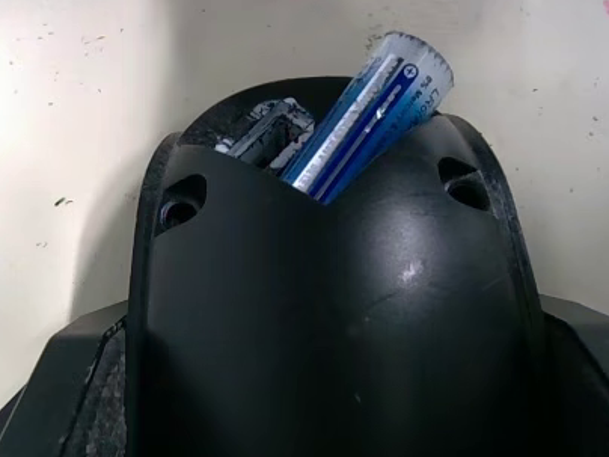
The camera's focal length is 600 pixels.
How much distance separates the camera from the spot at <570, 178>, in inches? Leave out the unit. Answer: 4.8
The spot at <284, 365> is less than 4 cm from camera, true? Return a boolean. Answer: False
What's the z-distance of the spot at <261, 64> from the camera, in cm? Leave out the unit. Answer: 13.2
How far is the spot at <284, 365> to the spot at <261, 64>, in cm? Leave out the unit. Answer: 7.9
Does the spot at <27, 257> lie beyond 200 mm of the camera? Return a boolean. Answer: False
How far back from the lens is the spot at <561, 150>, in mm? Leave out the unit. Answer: 125
